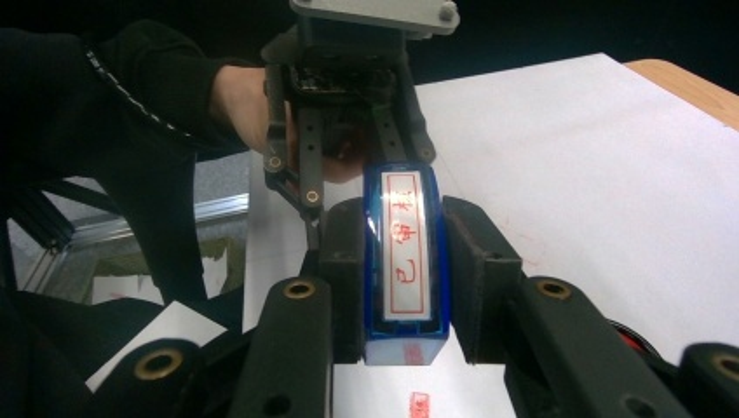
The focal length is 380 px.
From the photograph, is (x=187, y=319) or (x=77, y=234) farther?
(x=77, y=234)

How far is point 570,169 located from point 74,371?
16.87 inches

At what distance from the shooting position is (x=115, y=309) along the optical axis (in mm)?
324

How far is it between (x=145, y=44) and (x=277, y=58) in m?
0.138

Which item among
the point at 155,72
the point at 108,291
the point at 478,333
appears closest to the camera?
the point at 478,333

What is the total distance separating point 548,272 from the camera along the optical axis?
0.931 ft

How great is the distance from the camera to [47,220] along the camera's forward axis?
1.268 m

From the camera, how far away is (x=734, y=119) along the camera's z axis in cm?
42.4

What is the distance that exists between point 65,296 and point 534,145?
4.476 feet

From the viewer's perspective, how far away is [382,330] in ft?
0.274

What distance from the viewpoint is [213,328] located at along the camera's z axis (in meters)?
0.310

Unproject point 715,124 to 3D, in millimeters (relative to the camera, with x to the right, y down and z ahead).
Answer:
(364, -88, 396)

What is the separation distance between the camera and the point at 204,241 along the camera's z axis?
124.5 cm

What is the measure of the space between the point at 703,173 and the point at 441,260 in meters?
0.391

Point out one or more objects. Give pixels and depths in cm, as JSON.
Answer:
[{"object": "blue stamp", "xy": [403, 262], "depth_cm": 8.6}]

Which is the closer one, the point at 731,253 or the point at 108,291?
the point at 731,253

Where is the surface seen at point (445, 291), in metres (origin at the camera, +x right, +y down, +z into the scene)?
(0.017, 0.019, 0.086)

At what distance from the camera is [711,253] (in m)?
0.283
